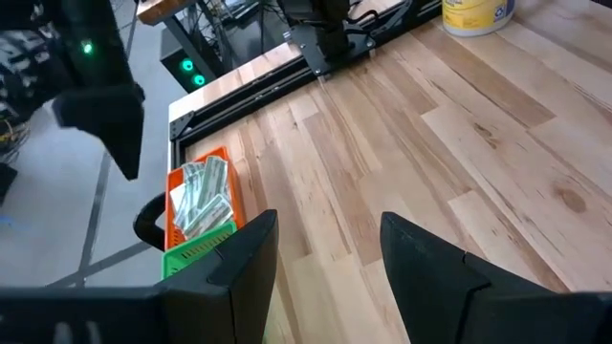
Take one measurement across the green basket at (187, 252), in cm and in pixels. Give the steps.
Physical size: about 11.3 cm
Opposite edges: (162, 266), (236, 225)
Apparent size = sqrt((236 - 162)^2 + (266 - 225)^2) = 85 px
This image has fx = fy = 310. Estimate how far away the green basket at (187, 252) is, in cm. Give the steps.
Distance from the camera = focal length * physical size / apparent size = 310 * 11.3 / 85 = 41.2 cm
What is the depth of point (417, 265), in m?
0.080
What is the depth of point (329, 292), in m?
0.367
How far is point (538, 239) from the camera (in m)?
0.320
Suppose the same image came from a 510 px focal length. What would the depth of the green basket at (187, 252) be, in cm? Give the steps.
Distance from the camera = focal length * physical size / apparent size = 510 * 11.3 / 85 = 67.8 cm
